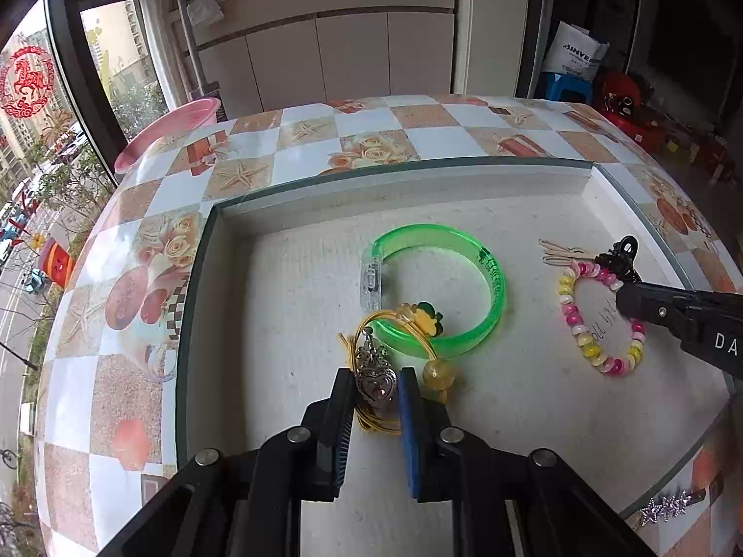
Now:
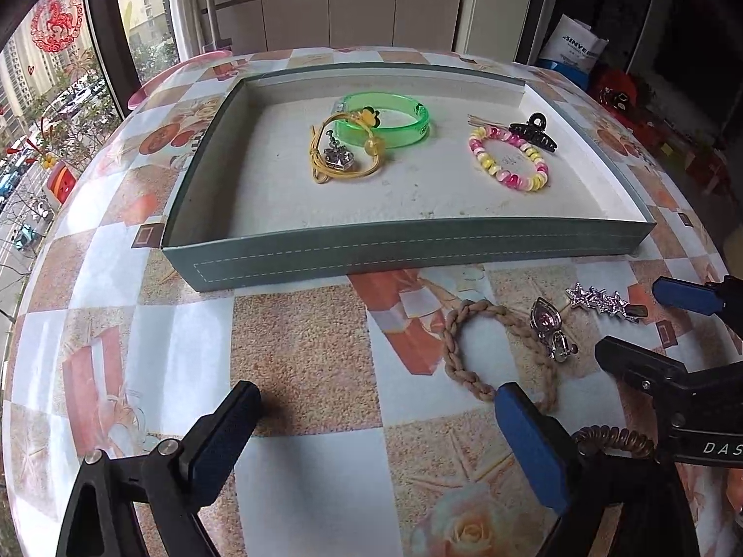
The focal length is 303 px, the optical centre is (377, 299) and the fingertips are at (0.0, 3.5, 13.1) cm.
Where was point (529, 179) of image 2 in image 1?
[630, 358]
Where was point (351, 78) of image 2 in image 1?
[372, 190]
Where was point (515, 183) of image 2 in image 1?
[619, 372]
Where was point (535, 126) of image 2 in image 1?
[625, 254]
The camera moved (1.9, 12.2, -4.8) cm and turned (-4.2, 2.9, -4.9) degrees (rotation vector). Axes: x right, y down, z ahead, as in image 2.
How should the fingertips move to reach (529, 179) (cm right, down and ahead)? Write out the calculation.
Same point in image 1: (630, 358)
Lens distortion: too large to triangulate
Estimated depth ≈ 17.5 cm
Right of the camera ≈ 10.3 cm
Down from the camera ≈ -8.2 cm
From the fingertips = (right, down, depth) − fingertips = (10.3, -8.2, 17.5) − (0.0, 3.5, 13.1) = (10.3, -11.7, 4.4) cm
Between the fingers? no
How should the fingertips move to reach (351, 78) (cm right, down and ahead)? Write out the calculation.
Same point in image 1: (372, 190)
Lens distortion: too large to triangulate
Estimated depth ≈ 22.5 cm
Right of the camera ≈ -2.4 cm
Down from the camera ≈ -20.5 cm
From the fingertips = (right, down, depth) − fingertips = (-2.4, -20.5, 22.5) − (0.0, 3.5, 13.1) = (-2.4, -24.0, 9.4) cm
Between the fingers? no
